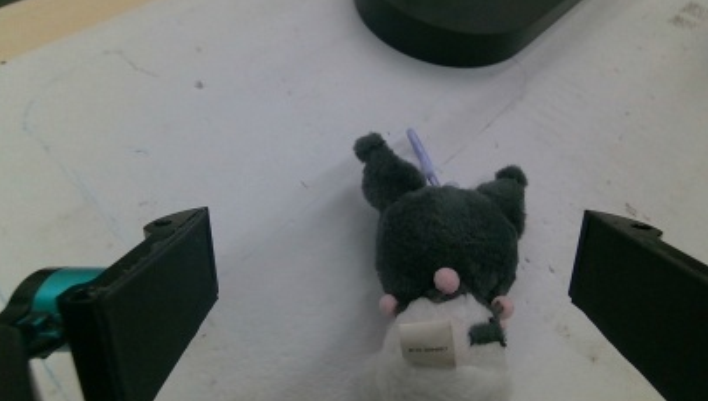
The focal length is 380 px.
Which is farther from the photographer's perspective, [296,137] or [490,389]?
[296,137]

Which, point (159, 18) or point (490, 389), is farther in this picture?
point (159, 18)

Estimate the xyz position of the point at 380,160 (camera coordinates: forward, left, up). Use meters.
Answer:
(0.187, -0.013, 0.020)

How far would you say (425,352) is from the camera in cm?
12.6

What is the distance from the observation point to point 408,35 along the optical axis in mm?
264

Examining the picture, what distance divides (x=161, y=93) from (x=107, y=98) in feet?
0.105

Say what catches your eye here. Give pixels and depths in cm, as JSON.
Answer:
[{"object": "plush toy", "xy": [443, 275], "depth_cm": 14.4}, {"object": "white mat", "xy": [201, 140], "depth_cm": 22.7}]

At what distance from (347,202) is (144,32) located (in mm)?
193

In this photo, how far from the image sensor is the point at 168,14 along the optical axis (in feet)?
0.907

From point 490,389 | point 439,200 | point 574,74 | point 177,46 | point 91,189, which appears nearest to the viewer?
point 490,389

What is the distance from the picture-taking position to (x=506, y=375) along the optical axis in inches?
5.37

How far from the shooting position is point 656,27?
1.068 ft

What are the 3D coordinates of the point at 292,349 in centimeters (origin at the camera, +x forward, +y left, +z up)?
(17.7, 2.9, -7.0)

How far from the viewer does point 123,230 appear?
196 millimetres

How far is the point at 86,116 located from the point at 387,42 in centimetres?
20.4

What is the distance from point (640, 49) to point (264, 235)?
0.334m

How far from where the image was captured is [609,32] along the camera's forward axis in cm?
31.6

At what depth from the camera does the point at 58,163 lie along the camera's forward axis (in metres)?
0.211
